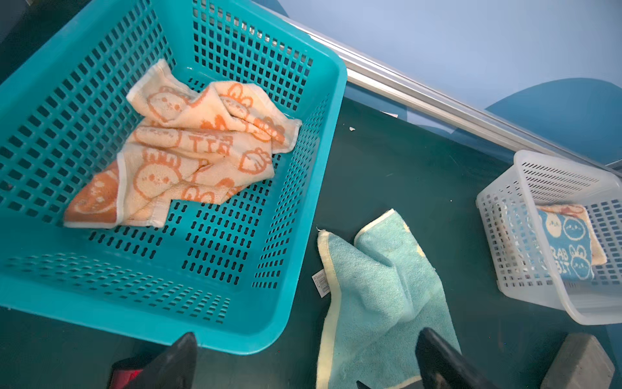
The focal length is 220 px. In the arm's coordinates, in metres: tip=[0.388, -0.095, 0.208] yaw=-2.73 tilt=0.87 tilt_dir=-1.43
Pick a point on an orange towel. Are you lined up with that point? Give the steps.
Orange towel: at (201, 145)
Where the gripper would land if it went straight down: (269, 321)
Error right in the image: about -0.083 m
Error up in the image: about 0.182 m
Image right, in the arm's axes = (cos(yaw), sin(yaw)) = (cos(-2.73), sin(-2.73)) = (-0.916, -0.400)
Image up, in the arm's axes = (-sin(yaw), cos(yaw)) = (0.400, -0.916)
Move = error right * image right + error up * image up = -0.083 * (-0.916, -0.400) + 0.182 * (0.400, -0.916) = (0.149, -0.134) m
New position = tip + move = (0.388, -0.095) + (0.149, -0.134) = (0.537, -0.229) m
Length of the move = sqrt(0.149^2 + (-0.134)^2) = 0.200 m
Lined up (within 0.02 m)? 0.200 >= 0.02, so no
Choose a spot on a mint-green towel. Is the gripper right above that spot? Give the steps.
Mint-green towel: at (387, 295)
Where the gripper would land if it went straight down: (269, 321)
Error right in the image: about 0.182 m
Error up in the image: about 0.022 m
Image right, in the arm's axes = (cos(yaw), sin(yaw)) = (cos(-2.73), sin(-2.73)) = (-0.916, -0.400)
Image up, in the arm's axes = (-sin(yaw), cos(yaw)) = (0.400, -0.916)
Move = error right * image right + error up * image up = 0.182 * (-0.916, -0.400) + 0.022 * (0.400, -0.916) = (-0.158, -0.093) m
New position = tip + move = (0.388, -0.095) + (-0.158, -0.093) = (0.230, -0.188) m
Length of the move = sqrt((-0.158)^2 + (-0.093)^2) = 0.183 m
Lined up (within 0.02 m)? 0.183 >= 0.02, so no
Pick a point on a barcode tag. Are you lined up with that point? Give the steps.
Barcode tag: at (318, 277)
Where the gripper would land if it went straight down: (269, 321)
Error right in the image: about 0.084 m
Error up in the image: about 0.043 m
Image right, in the arm's axes = (cos(yaw), sin(yaw)) = (cos(-2.73), sin(-2.73)) = (-0.916, -0.400)
Image up, in the arm's axes = (-sin(yaw), cos(yaw)) = (0.400, -0.916)
Move = error right * image right + error up * image up = 0.084 * (-0.916, -0.400) + 0.043 * (0.400, -0.916) = (-0.060, -0.073) m
New position = tip + move = (0.388, -0.095) + (-0.060, -0.073) = (0.328, -0.168) m
Length of the move = sqrt((-0.060)^2 + (-0.073)^2) = 0.094 m
Lined up (within 0.02 m)? 0.094 >= 0.02, so no
